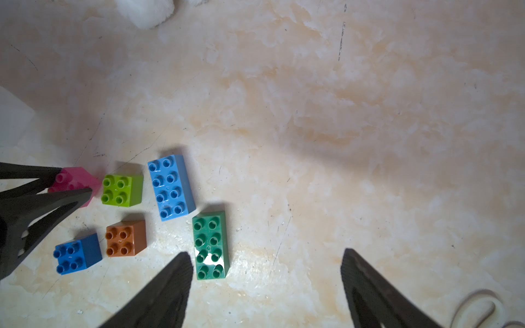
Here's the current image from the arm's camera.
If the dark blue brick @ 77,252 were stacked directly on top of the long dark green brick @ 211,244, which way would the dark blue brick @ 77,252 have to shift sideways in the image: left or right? Right.
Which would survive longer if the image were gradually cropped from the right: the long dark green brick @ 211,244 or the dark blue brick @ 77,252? The dark blue brick.
